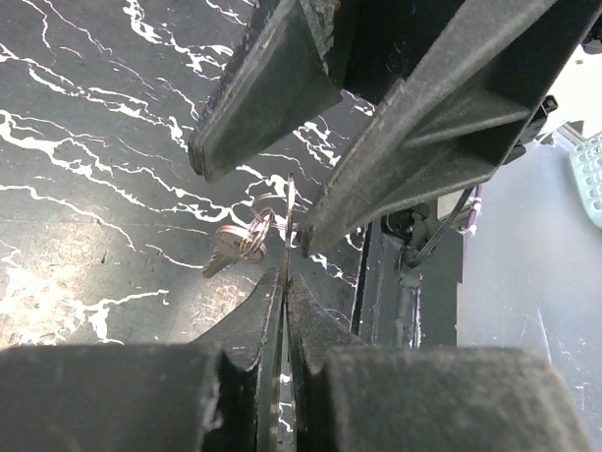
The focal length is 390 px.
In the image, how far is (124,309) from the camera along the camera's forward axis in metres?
0.251

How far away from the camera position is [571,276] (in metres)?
0.556

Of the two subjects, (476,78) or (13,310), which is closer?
(476,78)

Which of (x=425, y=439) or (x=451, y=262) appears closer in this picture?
(x=425, y=439)

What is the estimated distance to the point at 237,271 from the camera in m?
0.302

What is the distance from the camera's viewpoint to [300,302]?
4.23 inches

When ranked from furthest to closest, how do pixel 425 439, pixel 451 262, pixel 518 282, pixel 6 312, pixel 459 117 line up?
1. pixel 518 282
2. pixel 451 262
3. pixel 6 312
4. pixel 459 117
5. pixel 425 439

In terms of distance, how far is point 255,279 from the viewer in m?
0.308

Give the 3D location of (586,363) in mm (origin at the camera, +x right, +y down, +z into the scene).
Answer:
(364, 175, 495)

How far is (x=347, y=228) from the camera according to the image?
10.3 centimetres

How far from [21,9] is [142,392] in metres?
0.380

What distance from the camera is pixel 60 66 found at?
29.1 centimetres

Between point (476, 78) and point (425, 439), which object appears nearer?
point (425, 439)

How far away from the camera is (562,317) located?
19.94 inches

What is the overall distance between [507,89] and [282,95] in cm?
6.8

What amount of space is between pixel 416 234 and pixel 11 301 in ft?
1.149

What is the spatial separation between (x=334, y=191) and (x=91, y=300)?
0.217m

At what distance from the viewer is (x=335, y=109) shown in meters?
0.432

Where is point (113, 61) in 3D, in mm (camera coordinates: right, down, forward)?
(-157, -138, 316)

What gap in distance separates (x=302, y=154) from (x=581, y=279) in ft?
1.548

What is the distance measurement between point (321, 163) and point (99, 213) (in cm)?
21.2

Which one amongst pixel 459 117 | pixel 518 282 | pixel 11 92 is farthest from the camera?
pixel 518 282

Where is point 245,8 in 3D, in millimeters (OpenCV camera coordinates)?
(-62, -239, 421)
